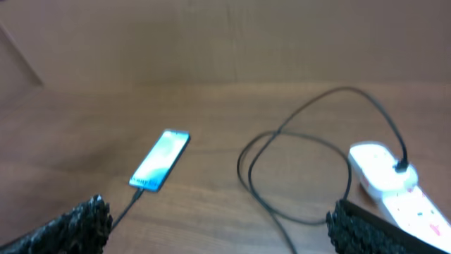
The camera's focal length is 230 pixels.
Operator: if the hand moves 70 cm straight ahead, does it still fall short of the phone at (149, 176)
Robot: no
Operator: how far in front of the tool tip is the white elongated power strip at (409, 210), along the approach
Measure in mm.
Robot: roughly 173 mm
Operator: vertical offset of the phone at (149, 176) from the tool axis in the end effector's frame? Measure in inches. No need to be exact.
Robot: 9 in down
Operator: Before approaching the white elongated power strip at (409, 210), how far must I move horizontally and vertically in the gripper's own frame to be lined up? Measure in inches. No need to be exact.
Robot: 10 in right; 7 in down
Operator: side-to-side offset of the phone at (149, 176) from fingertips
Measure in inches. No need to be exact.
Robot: 6 in left
